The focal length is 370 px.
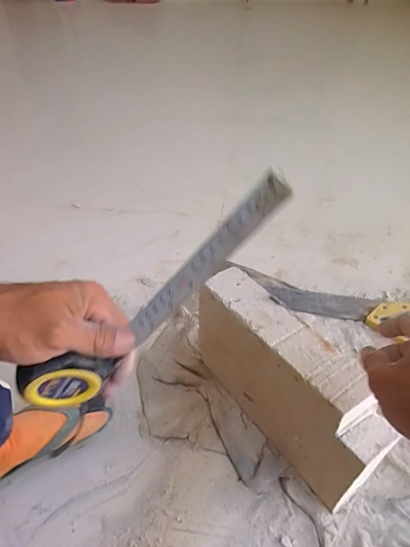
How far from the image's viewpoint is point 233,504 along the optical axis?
53.3 centimetres

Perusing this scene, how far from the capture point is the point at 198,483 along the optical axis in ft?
1.822

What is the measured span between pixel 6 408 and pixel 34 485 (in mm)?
170

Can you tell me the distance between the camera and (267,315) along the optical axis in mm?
536

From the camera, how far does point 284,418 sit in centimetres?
54.1

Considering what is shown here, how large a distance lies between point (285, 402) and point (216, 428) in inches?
5.58

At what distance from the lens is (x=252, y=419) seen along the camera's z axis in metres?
0.614

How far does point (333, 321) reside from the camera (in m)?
0.777

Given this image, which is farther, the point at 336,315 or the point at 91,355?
the point at 336,315

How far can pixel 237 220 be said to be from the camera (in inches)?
9.76

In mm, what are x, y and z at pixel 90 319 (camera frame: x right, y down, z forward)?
(-91, 37, 296)

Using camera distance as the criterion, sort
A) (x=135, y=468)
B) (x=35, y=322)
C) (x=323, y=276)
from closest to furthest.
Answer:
(x=35, y=322) → (x=135, y=468) → (x=323, y=276)

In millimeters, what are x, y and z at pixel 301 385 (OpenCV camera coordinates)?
(123, 144, 472)

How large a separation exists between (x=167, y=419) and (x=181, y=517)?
0.144m

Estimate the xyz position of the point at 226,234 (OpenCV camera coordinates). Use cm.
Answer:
(1.5, -2.7, 25.4)

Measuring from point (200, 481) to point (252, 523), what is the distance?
0.091 meters

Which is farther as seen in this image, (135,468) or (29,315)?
(135,468)

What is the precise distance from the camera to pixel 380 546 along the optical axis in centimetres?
49.1

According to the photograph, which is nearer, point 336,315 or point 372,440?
point 372,440

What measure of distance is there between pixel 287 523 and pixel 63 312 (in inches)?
17.98

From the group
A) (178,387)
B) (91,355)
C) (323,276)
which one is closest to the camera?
(91,355)

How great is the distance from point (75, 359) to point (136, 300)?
22.30 inches

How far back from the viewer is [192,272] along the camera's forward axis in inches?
10.70
